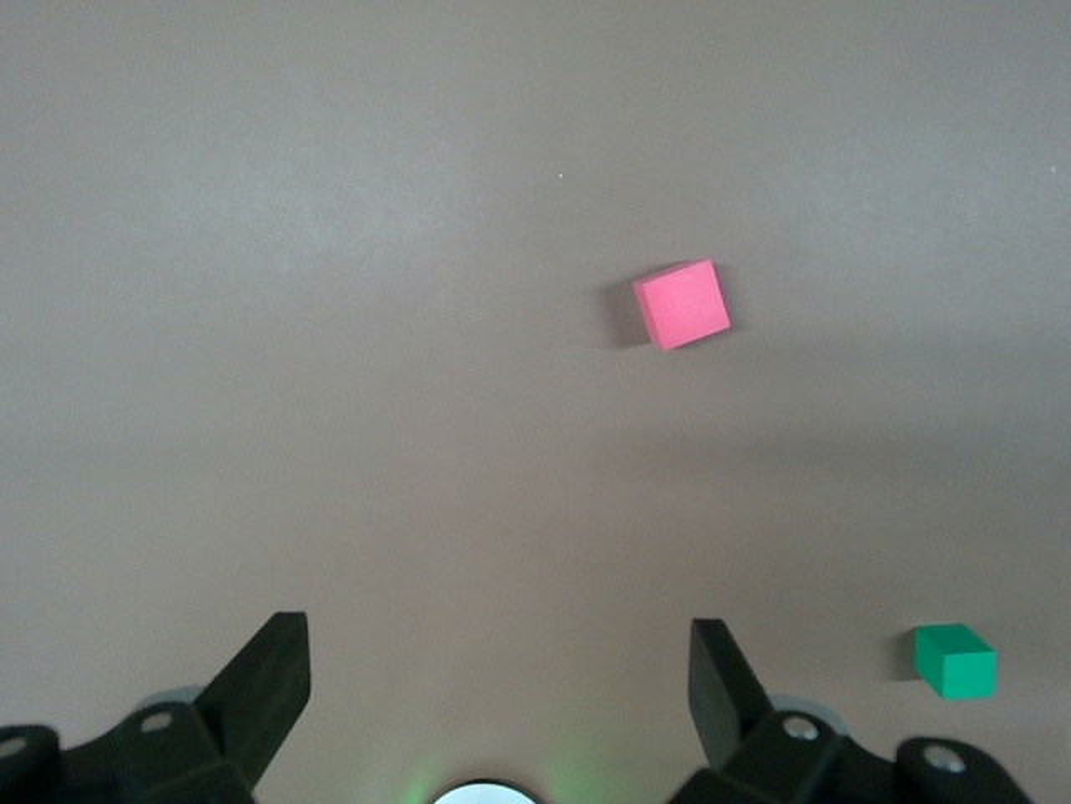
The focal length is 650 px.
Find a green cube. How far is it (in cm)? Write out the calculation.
Location: (954, 662)
Edges: (953, 623), (953, 699)
Apparent size = 699 - 623 = 76 px
Real size ≈ 7.3 cm
Distance = focal length * real size / apparent size = 650 * 7.3 / 76 = 62.4 cm
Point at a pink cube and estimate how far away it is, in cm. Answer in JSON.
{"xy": [681, 302], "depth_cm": 54.3}
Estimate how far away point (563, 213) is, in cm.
58.4
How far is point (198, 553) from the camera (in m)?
0.661
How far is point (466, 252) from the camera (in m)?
0.593
